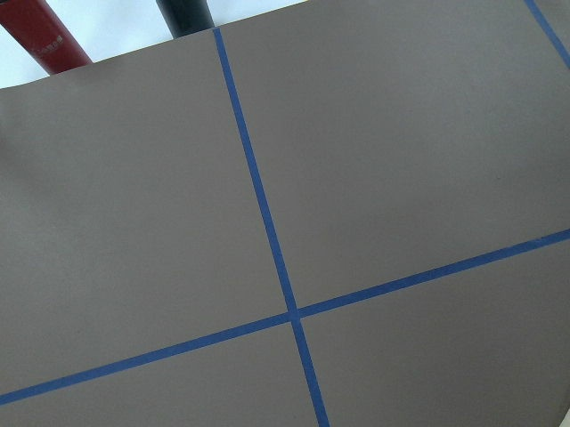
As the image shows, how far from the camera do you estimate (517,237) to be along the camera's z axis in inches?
17.18

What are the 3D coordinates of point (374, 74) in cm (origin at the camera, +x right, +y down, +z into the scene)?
(11.2, -17.8, 51.9)

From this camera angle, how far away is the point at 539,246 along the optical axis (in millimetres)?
431

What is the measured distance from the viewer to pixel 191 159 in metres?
0.504

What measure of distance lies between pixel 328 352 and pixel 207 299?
13.8 cm

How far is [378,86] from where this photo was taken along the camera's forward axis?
1.683ft

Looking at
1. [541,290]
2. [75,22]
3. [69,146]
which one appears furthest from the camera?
[75,22]

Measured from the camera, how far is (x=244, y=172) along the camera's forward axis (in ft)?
1.614

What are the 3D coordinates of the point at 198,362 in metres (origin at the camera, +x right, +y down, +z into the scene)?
(-0.090, 0.151, 0.425)

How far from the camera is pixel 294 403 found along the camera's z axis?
15.92 inches

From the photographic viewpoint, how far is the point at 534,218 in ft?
1.447

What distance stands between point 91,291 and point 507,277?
17.54 inches

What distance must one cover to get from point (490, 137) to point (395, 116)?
0.358 ft

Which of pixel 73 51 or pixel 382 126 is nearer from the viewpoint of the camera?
pixel 382 126

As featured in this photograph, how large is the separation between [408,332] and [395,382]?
0.049 m

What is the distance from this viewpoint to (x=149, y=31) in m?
0.674

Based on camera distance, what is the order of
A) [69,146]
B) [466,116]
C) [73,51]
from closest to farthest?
[466,116]
[69,146]
[73,51]

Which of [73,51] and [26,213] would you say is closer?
[26,213]

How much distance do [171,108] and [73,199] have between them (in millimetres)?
165

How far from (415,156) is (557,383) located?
0.876ft

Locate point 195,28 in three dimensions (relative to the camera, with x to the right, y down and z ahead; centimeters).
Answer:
(-13.8, -28.8, 63.4)

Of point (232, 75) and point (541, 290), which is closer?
point (541, 290)

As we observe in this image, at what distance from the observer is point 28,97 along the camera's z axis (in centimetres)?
55.8
